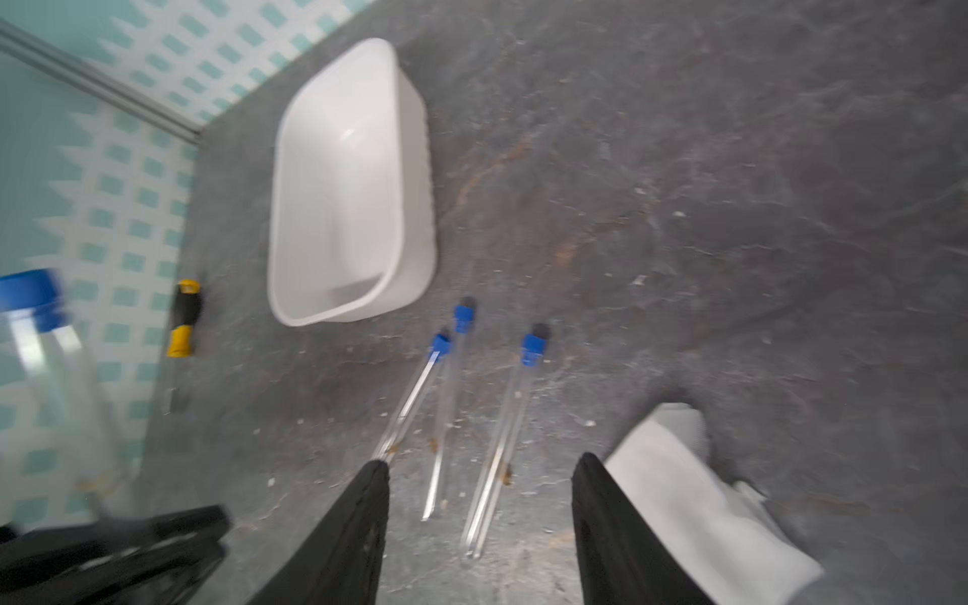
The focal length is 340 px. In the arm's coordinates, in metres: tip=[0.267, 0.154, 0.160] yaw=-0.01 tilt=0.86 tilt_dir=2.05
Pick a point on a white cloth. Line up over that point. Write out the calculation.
White cloth: at (711, 522)
Where the gripper would land: (589, 433)
Error right in the image: about 0.061 m
Error up in the image: about -0.039 m
Image right, in the arm's axes = (cos(yaw), sin(yaw)) = (cos(-0.01), sin(-0.01)) = (1.000, -0.010)
Image up, in the arm's axes = (-sin(yaw), cos(yaw)) = (0.010, 1.000)
Move = error right * image right + error up * image up = 0.061 * (1.000, -0.010) + (-0.039) * (0.010, 1.000) = (0.061, -0.040) m
Target = tip + move = (0.267, 0.154) + (0.061, -0.040) = (0.328, 0.114) m
Distance to move = sqrt(0.061^2 + (-0.040)^2) = 0.073 m
Lined up already (within 0.02 m)? 0.073 >= 0.02, so no
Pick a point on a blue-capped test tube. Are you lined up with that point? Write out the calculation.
Blue-capped test tube: at (425, 376)
Where the gripper would land: (589, 433)
Error right in the image: about -0.136 m
Error up in the image: about 0.037 m
Image right, in the arm's axes = (cos(yaw), sin(yaw)) = (cos(-0.01), sin(-0.01)) = (1.000, -0.010)
Image up, in the arm's axes = (-sin(yaw), cos(yaw)) = (0.010, 1.000)
Move = error right * image right + error up * image up = -0.136 * (1.000, -0.010) + 0.037 * (0.010, 1.000) = (-0.136, 0.038) m
Target = tip + move = (0.267, 0.154) + (-0.136, 0.038) = (0.131, 0.192) m
Distance to move = sqrt((-0.136)^2 + 0.038^2) = 0.141 m
Lined up (within 0.02 m)? 0.141 >= 0.02, so no
